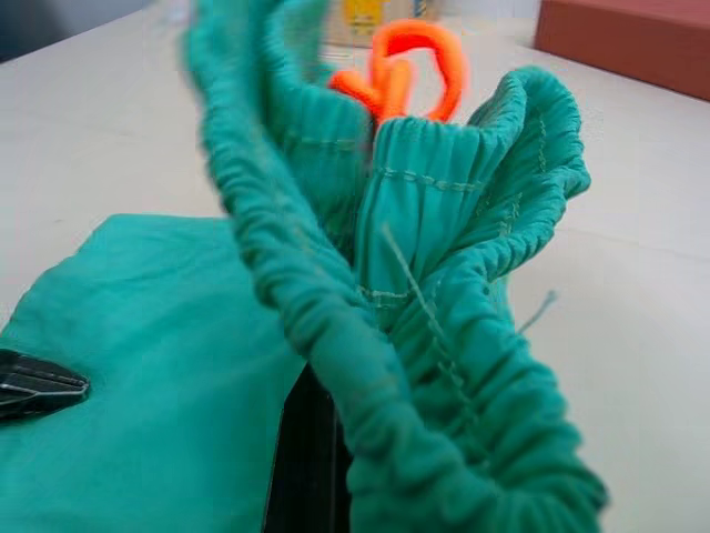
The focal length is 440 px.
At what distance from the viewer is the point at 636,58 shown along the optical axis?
15.71 inches

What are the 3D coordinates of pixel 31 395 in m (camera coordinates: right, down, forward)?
(-0.135, 0.055, 0.177)

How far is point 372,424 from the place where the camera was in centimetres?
7.9

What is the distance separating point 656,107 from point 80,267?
449 millimetres

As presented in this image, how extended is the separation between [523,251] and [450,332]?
0.073ft

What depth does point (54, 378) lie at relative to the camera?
0.185 meters

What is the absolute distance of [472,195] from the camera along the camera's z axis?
0.078 meters

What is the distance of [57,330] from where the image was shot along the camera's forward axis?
0.694 feet

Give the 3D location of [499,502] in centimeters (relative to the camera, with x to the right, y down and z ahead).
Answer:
(2.6, 4.3, 7.7)

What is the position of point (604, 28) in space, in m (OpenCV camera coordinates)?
(0.236, -0.224, 0.410)

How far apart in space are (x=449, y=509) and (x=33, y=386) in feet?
0.601

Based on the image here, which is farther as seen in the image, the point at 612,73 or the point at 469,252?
the point at 612,73

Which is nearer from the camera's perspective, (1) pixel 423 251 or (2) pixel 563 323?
(1) pixel 423 251

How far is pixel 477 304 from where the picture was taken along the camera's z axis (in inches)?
2.49

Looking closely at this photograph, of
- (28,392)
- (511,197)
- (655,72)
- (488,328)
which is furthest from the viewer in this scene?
(655,72)

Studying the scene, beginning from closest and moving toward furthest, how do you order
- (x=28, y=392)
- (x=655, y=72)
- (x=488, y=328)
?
1. (x=488, y=328)
2. (x=28, y=392)
3. (x=655, y=72)

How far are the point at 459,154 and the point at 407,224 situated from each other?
0.015m

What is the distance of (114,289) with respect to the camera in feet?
0.748

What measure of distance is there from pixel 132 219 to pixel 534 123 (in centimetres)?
25.1

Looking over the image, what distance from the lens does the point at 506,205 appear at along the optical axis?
0.085 m

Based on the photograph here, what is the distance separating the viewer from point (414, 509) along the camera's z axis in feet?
0.252

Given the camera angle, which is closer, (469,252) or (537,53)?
(469,252)
